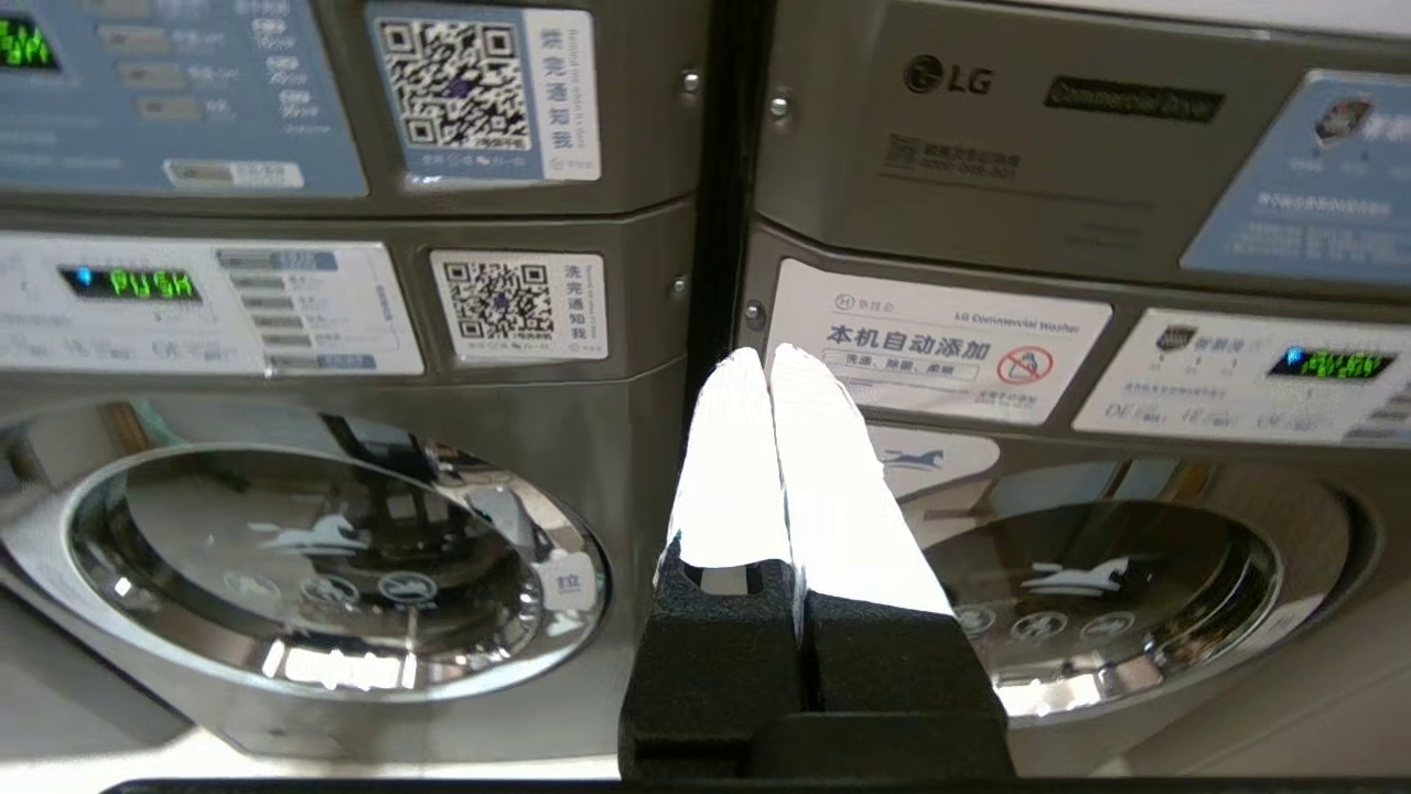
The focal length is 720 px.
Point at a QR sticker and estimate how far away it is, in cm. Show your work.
Location: (521, 299)
Endpoints: (444, 307), (605, 301)
Span in the image = sqrt((605 - 444)^2 + (307 - 301)^2) = 161 px
Physical span ≈ 10.0 cm
Depth = focal length * physical span / span in the image = 720 * 10.0 / 161 = 44.7 cm
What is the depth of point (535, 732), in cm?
103.5
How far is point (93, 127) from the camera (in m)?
0.343
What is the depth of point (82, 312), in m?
0.429
